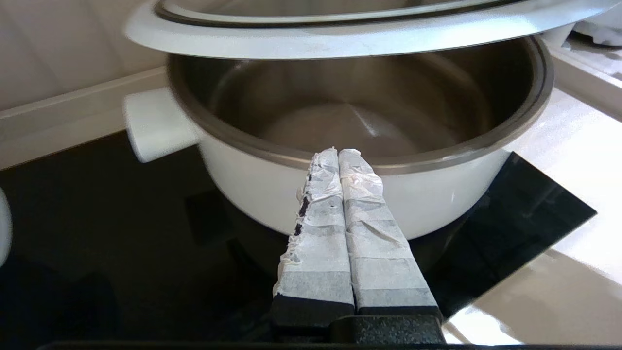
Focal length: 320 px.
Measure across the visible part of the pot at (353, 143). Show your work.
True size ~ 27.0 cm
Edges: (137, 154), (520, 135)
Apparent size = sqrt((520 - 137)**2 + (154 - 135)**2) = 383 px
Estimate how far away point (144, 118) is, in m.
0.244
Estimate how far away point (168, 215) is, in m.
0.298
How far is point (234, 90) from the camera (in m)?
0.359
